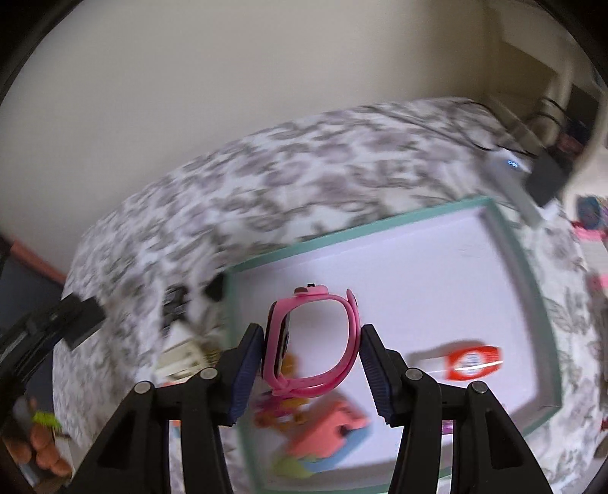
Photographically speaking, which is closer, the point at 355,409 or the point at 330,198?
the point at 355,409

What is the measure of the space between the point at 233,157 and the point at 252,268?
0.254m

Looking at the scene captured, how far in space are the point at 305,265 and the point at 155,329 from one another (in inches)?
9.09

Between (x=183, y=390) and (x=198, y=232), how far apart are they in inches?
11.55

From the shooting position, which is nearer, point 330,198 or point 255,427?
point 255,427

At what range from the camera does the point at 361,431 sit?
0.478 ft

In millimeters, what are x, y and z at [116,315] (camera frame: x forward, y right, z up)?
(310, -346, -85)

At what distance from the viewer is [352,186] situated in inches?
10.57

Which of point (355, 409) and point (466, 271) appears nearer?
point (355, 409)

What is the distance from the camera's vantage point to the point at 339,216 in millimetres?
249

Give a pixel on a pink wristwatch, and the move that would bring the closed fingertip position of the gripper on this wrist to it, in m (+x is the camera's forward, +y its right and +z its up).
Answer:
(310, 342), offset (0.077, 0.001, -0.032)

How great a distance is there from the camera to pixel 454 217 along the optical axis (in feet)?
0.677

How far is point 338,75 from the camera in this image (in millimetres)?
321

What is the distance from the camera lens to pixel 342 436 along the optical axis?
0.146m

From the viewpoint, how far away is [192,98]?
1.069ft

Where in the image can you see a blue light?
[512,163]

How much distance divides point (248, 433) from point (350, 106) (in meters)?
0.505

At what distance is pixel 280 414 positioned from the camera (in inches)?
6.74

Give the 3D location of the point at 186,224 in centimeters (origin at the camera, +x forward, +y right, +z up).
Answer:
(33.2, -19.5, 6.9)
